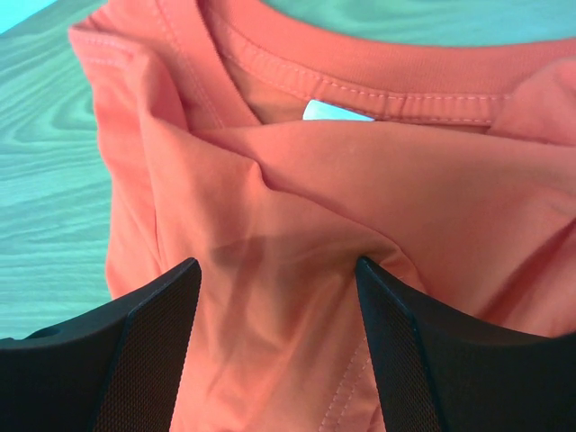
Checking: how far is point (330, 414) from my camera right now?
6 in.
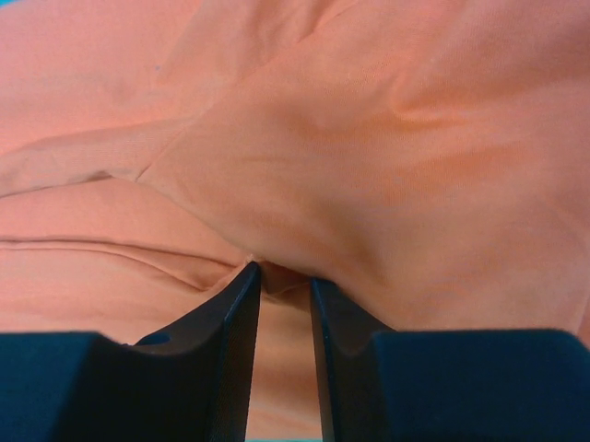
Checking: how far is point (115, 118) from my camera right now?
6 in.
